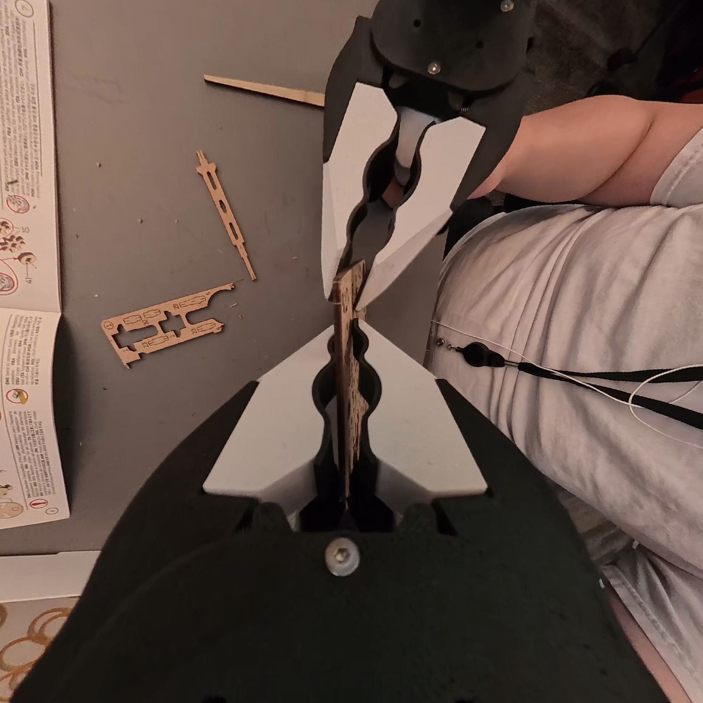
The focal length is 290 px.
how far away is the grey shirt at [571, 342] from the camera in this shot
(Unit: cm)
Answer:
31.3
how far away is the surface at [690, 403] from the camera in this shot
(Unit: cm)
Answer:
25.5
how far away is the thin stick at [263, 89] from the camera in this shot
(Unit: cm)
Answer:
18.5
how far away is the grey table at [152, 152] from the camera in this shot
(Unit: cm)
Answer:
17.4
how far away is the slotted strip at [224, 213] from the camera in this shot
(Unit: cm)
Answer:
19.6
